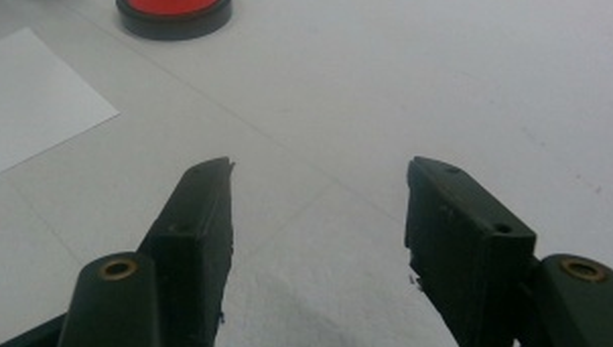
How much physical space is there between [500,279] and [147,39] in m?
0.233

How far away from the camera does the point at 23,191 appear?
168mm

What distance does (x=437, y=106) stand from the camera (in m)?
0.218

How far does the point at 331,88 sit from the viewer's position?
0.224m

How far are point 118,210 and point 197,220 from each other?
10.5cm

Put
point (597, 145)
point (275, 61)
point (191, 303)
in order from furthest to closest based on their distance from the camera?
point (275, 61) → point (597, 145) → point (191, 303)

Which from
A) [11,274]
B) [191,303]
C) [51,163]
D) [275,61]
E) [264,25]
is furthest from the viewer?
[264,25]

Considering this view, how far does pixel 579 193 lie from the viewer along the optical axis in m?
0.184

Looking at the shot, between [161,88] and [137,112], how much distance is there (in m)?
0.021

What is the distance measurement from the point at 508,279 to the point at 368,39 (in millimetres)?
208

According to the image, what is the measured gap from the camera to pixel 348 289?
149 millimetres

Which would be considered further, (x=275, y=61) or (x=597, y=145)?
(x=275, y=61)

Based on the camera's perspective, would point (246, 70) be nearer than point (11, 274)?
No

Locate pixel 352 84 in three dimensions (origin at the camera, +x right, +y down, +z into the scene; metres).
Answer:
(0.023, -0.046, 0.227)

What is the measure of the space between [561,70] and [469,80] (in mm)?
54

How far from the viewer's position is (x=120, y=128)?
19.6cm

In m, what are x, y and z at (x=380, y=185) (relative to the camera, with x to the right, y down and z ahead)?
(0.030, 0.005, 0.181)

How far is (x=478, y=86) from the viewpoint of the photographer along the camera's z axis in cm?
23.1

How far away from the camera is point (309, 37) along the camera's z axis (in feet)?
0.840

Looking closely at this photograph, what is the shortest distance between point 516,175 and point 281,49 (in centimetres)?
13.6

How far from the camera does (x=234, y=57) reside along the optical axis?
0.782 feet

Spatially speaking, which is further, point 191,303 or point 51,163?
point 51,163

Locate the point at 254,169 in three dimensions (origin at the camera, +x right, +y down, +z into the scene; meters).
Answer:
(-0.022, -0.002, 0.183)
